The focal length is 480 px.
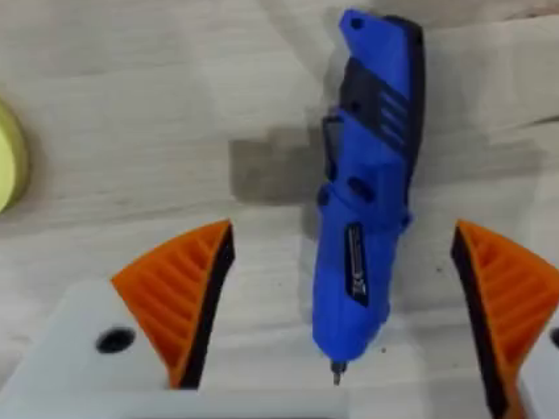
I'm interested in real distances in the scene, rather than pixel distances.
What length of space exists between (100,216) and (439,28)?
0.236 meters

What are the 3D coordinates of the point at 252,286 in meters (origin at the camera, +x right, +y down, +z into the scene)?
(-0.018, 0.052, 0.330)

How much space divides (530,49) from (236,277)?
0.229 m

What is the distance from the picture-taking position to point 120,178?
0.310 m

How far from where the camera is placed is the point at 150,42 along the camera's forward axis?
28.0 centimetres

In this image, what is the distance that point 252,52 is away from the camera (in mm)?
276

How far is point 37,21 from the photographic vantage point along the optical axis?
0.281 meters

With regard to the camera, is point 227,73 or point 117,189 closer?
point 227,73

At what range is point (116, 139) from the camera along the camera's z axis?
301mm

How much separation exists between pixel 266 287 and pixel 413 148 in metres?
0.139

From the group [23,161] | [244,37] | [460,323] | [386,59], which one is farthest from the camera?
[460,323]

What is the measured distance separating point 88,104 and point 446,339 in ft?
0.915

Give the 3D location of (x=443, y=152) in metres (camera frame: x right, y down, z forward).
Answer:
(0.101, -0.035, 0.287)

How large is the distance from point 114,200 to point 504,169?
0.804 feet

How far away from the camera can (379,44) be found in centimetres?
23.6

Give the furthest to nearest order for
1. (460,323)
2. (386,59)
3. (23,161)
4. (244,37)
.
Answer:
(460,323)
(23,161)
(244,37)
(386,59)

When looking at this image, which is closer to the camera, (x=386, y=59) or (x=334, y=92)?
(x=386, y=59)

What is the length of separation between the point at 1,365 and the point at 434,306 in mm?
310

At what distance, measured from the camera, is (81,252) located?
33.0 centimetres

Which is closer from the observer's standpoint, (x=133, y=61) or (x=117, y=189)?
(x=133, y=61)

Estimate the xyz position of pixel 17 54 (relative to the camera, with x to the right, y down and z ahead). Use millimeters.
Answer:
(-147, -88, 289)

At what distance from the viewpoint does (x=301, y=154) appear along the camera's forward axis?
29.5 centimetres

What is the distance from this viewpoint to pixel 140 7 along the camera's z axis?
10.77 inches
